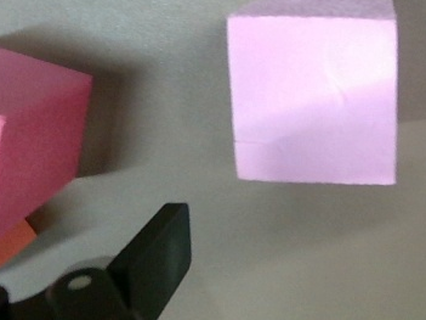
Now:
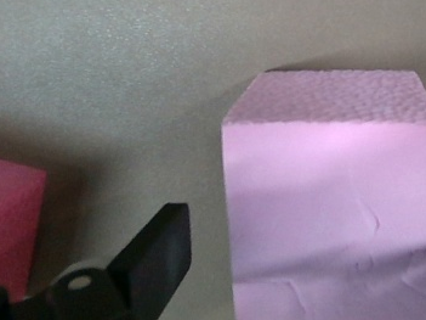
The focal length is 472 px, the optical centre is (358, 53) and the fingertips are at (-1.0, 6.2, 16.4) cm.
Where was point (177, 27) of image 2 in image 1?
out of view
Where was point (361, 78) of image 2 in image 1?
[344, 0]
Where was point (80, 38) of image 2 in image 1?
out of view
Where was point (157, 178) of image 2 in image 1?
[180, 82]
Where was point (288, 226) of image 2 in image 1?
[277, 98]
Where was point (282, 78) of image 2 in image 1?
out of view
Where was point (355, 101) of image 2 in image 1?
[333, 9]
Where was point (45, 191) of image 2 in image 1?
[91, 89]
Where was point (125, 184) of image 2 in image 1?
[155, 87]
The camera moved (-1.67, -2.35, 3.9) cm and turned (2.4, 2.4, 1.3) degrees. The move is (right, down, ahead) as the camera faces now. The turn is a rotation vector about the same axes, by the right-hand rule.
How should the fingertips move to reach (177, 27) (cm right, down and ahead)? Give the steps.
Same point in image 1: out of view, so can't triangulate
Estimated depth: about 17.9 cm
Right of the camera = (x - centre x) * depth / focal length = (177 - 358) * 17.9 / 472 = -6.9 cm
Down from the camera = (y - centre y) * depth / focal length = (27 - 53) * 17.9 / 472 = -1.0 cm
From the fingertips = (right, down, depth) - fingertips = (-6.9, -1.0, 17.9) - (-1.0, 6.2, 16.4) = (-5.9, -7.2, 1.5) cm
Would closing now pinch that exact spot? no
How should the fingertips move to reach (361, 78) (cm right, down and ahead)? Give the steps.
Same point in image 1: (344, 0)
Lens distortion: small
Without the rotation = (344, 0) rotated by (-2.4, -2.4, -1.3) degrees = (323, 20)
Parallax in y = 20 - 78 = -58 px
Pixels from centre = 20 - 53 = -33 px
Depth = (focal length * move down - pixels from centre * move ahead) / parallax = (472 * (-2.35) - (-33) * 3.9) / (-58) = (-1109.2 - (-128.7)) / (-58) = -980.5 / (-58) = 16.9 cm
Right of the camera = (x - centre x) * depth / focal length = (361 - 358) * 16.9 / 472 = 0.1 cm
Down from the camera = (y - centre y) * depth / focal length = (78 - 53) * 16.9 / 472 = 0.9 cm
From the fingertips = (right, down, depth) - fingertips = (0.1, 0.9, 16.9) - (-1.0, 6.2, 16.4) = (1.1, -5.3, 0.5) cm
Would closing now pinch that exact spot? no
